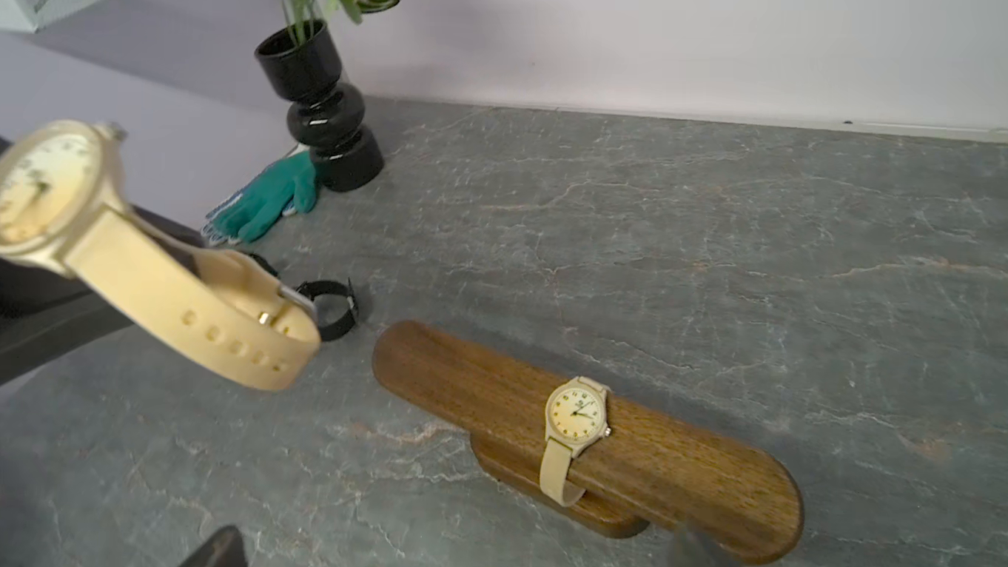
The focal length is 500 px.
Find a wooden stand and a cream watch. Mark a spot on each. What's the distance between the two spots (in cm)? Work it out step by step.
Wooden stand: pixel (664, 471), depth ≈ 24.3 cm
Cream watch: pixel (52, 216), depth ≈ 8.9 cm
Offset in the image plane ≈ 20.1 cm
Depth offset = 24.3 - 8.9 = 15.4 cm
Total distance = sqrt(offset in the image plane^2 + depth offset^2) = sqrt(20.1^2 + 15.4^2) = 25.3 cm
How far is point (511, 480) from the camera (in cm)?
33.4
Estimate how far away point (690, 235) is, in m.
0.450
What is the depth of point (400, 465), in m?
0.376
